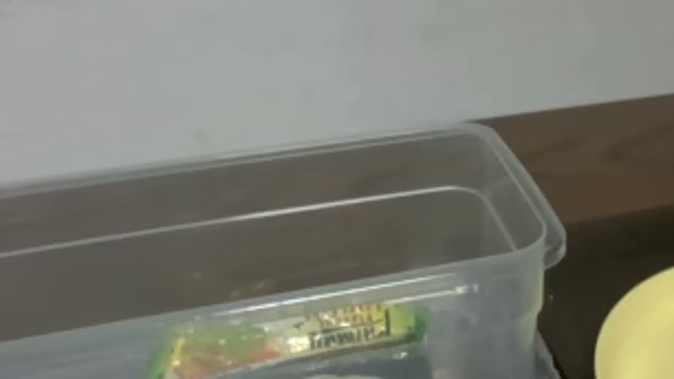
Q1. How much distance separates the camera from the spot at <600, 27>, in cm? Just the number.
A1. 58.8

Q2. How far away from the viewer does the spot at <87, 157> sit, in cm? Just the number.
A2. 61.8

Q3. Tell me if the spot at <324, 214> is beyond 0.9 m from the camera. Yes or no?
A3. no

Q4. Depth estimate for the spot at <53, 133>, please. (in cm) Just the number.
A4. 60.9

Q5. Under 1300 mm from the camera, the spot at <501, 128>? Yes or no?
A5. yes

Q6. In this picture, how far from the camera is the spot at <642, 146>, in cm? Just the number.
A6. 52.9

